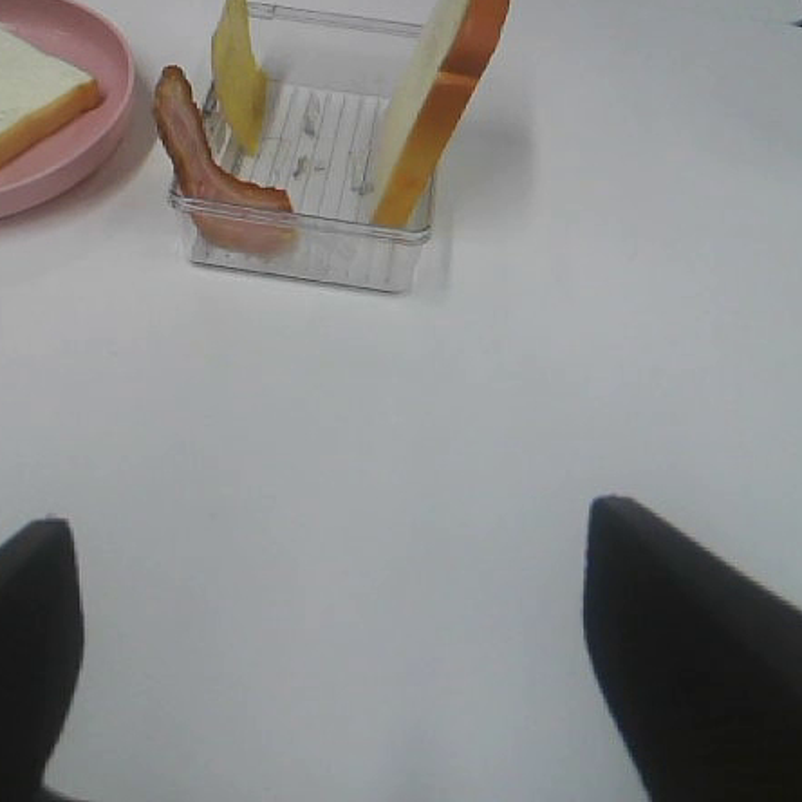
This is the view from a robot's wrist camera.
The sideways correction needed to align the end effector with the bacon strip @ (201,177) is 5.2 centimetres left.
